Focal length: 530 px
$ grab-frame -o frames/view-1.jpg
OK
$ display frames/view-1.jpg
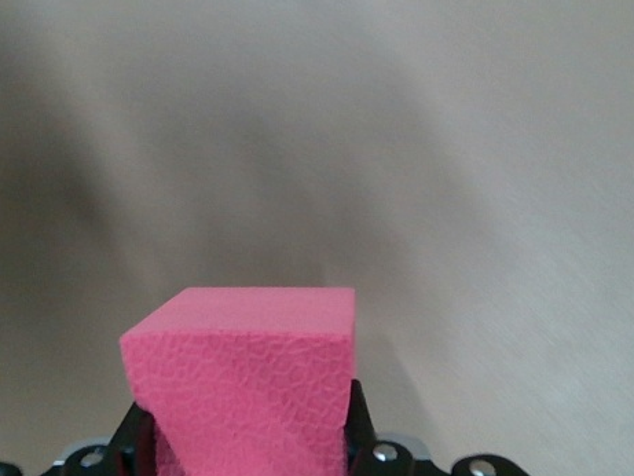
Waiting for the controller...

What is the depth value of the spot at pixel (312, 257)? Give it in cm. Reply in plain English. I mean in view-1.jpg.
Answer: Somewhere near 23.4 cm.
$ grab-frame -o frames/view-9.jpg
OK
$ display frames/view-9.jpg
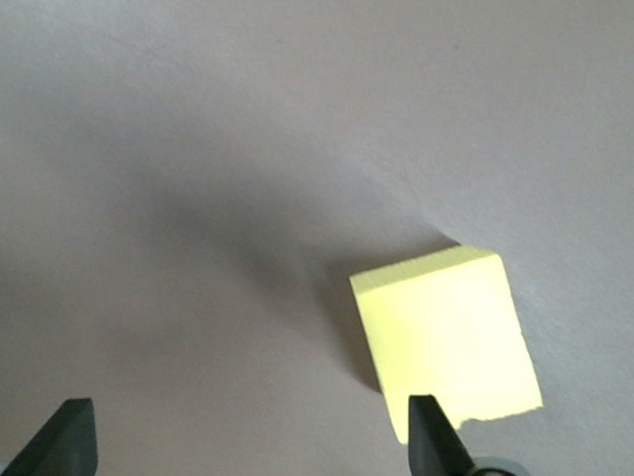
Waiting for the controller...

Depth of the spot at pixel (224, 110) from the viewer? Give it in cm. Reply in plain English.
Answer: It's roughly 27.4 cm from the lens.
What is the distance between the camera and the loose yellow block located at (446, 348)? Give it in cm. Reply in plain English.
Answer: About 21.8 cm from the camera.
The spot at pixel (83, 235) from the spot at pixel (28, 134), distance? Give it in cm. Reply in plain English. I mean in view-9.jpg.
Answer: roughly 6.5 cm
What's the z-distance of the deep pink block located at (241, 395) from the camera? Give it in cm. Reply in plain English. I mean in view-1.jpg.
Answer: It's about 13.3 cm away.
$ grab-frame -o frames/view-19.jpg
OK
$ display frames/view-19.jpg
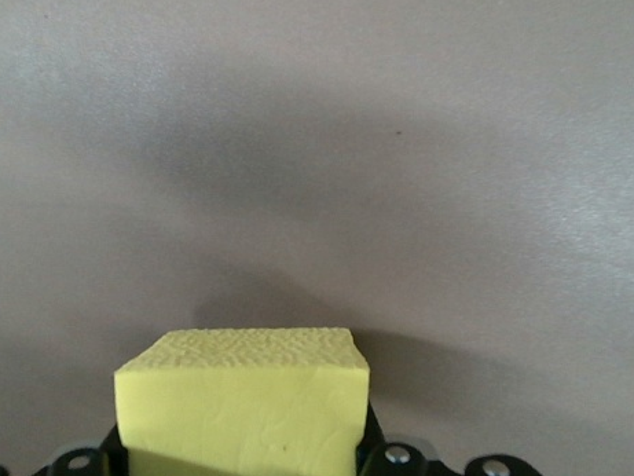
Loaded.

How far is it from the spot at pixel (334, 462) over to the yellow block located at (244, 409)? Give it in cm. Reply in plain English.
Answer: 2.4 cm
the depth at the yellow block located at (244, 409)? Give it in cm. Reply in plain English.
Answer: 12.3 cm from the camera.
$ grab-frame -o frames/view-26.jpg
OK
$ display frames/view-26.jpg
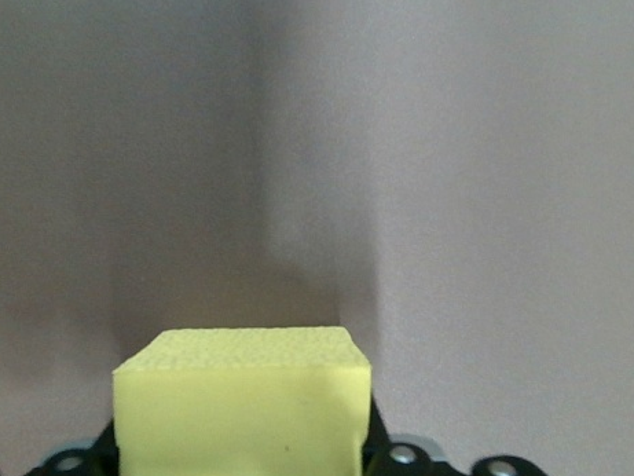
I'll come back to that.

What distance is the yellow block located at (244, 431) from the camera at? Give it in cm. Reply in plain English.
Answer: The camera is 12.5 cm from the yellow block located at (244, 431).
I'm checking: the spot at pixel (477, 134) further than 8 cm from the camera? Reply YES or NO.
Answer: YES
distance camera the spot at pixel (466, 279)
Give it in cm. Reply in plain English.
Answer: Roughly 19.2 cm from the viewpoint.
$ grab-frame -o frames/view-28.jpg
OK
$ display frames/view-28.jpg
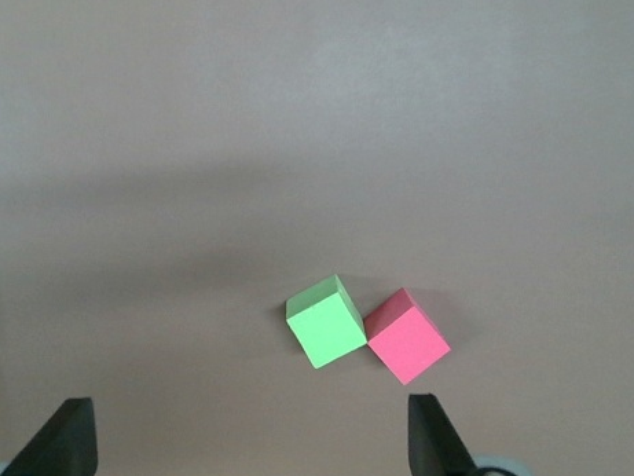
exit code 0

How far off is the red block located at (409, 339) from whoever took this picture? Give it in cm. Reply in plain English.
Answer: It's roughly 53.5 cm from the lens.
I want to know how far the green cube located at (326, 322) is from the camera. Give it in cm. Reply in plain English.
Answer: Maybe 52.6 cm.
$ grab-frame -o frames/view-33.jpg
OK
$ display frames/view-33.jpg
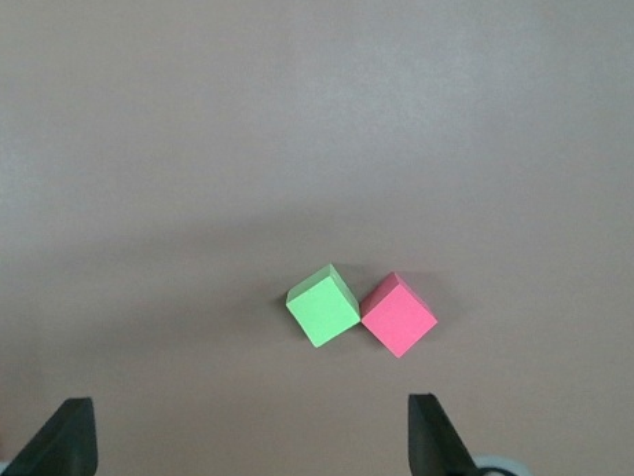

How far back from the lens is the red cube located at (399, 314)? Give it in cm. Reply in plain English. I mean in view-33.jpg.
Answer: I'd estimate 58.7 cm.
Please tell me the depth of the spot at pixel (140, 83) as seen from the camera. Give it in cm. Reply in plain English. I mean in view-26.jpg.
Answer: It's about 17.5 cm away.
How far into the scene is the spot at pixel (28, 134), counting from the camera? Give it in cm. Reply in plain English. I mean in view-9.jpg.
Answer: Estimated at 28.0 cm.
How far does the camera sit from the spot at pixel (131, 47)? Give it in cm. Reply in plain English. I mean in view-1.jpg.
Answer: Around 24.5 cm.
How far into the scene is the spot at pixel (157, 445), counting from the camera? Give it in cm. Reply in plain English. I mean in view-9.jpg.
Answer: Somewhere near 27.9 cm.
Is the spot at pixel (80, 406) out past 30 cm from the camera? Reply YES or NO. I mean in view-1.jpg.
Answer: NO
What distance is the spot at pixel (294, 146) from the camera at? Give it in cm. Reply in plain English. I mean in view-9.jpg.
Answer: Roughly 27.3 cm from the viewpoint.
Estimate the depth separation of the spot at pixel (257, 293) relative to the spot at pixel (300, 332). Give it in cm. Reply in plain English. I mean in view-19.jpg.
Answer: Close to 2.7 cm.
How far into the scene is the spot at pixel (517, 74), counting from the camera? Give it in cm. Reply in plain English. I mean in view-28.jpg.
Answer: The depth is 53.8 cm.
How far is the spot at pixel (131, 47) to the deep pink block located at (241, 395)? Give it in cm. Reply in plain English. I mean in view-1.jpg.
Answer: I'd say 18.5 cm.
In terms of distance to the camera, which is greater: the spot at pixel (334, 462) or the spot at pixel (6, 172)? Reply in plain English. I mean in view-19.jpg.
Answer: The spot at pixel (6, 172), by depth.
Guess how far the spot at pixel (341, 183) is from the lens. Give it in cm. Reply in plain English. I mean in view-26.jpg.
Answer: Looks like 18.5 cm.
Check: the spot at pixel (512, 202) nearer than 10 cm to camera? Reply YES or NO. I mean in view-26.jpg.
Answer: NO
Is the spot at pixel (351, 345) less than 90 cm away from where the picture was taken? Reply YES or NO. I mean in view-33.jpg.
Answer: YES
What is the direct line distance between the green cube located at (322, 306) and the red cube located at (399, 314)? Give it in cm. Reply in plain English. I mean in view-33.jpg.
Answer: My estimate is 8.4 cm.
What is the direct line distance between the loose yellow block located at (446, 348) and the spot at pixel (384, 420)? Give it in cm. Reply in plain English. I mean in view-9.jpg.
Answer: It comes to 7.5 cm.
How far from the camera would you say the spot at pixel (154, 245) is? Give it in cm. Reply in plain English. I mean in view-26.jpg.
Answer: That's 17.5 cm.
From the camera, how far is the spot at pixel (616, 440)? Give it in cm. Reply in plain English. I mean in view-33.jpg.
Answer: That's 66.7 cm.
